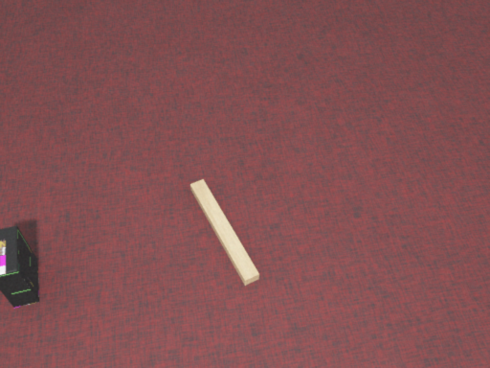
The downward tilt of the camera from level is 52 degrees.
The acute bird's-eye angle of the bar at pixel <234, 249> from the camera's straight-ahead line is 28 degrees.
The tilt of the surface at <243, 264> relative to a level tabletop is 1 degree.
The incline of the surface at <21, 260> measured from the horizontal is 89 degrees.
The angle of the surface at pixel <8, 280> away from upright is 0 degrees.
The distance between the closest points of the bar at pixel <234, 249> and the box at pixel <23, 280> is 15.9 cm.
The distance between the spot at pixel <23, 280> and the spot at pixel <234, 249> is 18.1 cm.
